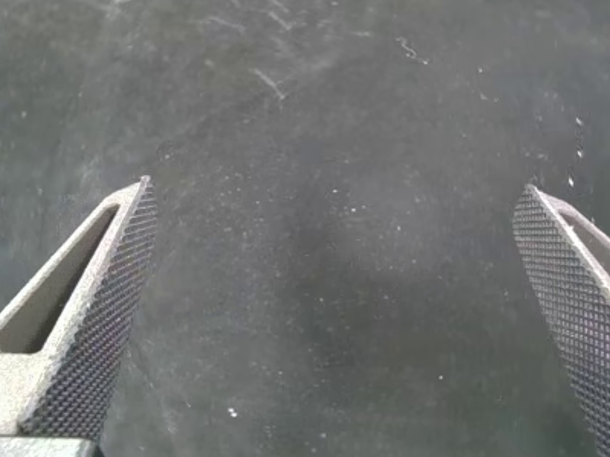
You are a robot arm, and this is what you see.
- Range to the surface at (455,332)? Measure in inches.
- 7.7 inches
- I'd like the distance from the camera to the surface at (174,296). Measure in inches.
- 7.6 inches
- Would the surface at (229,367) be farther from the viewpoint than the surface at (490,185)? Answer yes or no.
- No
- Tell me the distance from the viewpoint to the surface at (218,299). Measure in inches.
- 7.6 inches
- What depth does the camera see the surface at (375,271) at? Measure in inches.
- 7.9 inches
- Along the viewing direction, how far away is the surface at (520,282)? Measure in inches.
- 8.0 inches
